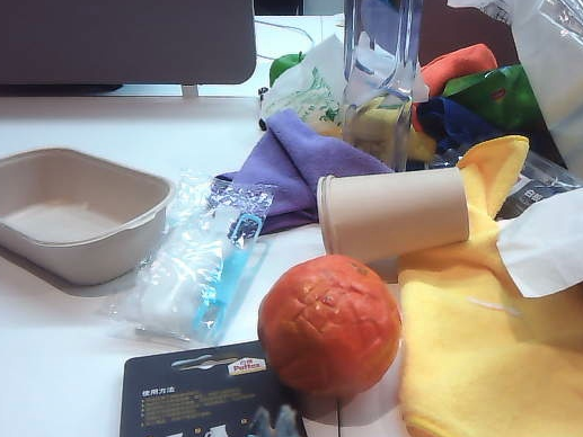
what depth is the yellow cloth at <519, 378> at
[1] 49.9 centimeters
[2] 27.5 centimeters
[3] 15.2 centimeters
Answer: [2] 27.5 centimeters
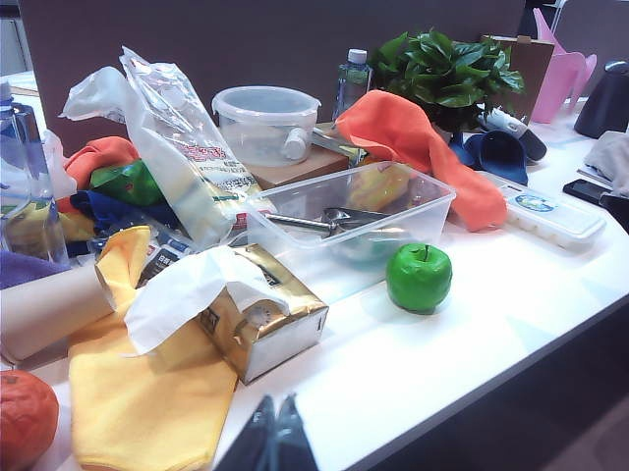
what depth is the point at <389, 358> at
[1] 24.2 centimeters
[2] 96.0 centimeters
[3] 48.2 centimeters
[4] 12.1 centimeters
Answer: [3] 48.2 centimeters
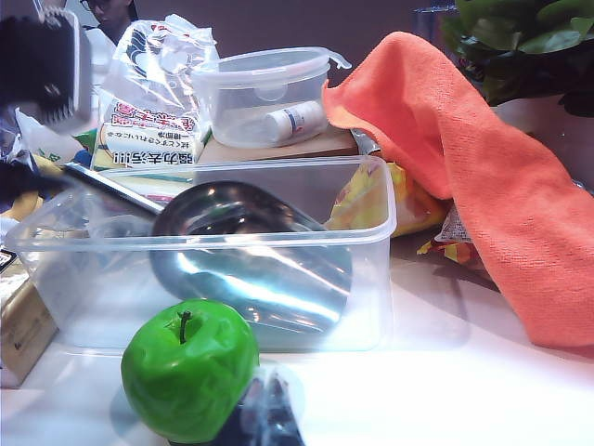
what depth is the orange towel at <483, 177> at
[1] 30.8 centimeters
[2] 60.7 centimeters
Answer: [1] 30.8 centimeters
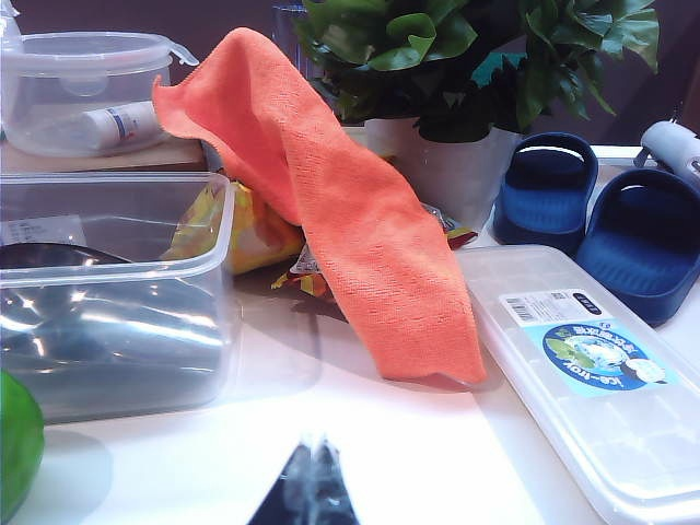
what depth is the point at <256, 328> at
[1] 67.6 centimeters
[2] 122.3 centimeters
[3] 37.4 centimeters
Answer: [3] 37.4 centimeters
